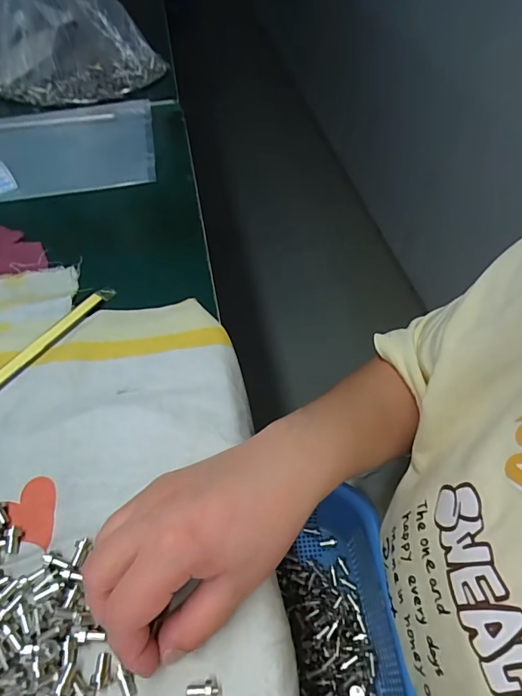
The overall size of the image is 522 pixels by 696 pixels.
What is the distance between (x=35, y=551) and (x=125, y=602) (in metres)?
0.096

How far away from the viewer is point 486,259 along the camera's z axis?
1617 millimetres

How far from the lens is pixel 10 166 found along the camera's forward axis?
51.5 cm

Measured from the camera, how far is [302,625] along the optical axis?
331 mm

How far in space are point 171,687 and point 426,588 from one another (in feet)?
0.456

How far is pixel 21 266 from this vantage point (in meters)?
0.401

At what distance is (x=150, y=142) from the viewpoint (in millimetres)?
572

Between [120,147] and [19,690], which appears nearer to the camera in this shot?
[19,690]

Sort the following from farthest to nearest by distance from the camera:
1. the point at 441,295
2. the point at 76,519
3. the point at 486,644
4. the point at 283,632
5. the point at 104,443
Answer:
the point at 441,295 → the point at 104,443 → the point at 76,519 → the point at 283,632 → the point at 486,644

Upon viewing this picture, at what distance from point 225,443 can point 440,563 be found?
142 mm

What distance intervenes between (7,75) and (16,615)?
721 millimetres

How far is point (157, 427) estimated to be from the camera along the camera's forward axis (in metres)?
0.290

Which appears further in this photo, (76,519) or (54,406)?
(54,406)

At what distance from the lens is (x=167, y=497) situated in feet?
0.662

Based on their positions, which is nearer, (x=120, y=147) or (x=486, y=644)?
(x=486, y=644)

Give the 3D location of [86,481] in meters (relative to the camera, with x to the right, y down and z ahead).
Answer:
(-0.113, 0.088, 0.272)

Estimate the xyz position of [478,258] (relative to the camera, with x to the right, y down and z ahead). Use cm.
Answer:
(81.0, -32.8, 165.5)

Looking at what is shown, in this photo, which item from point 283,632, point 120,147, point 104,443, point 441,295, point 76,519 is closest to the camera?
point 283,632

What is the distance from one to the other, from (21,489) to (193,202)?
13.10 inches

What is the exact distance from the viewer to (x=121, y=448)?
0.284 m

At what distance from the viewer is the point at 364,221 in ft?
5.553

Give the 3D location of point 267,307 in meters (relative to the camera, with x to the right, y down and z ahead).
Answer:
(0.032, -0.197, 2.200)

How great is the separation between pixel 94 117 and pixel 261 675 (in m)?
0.660
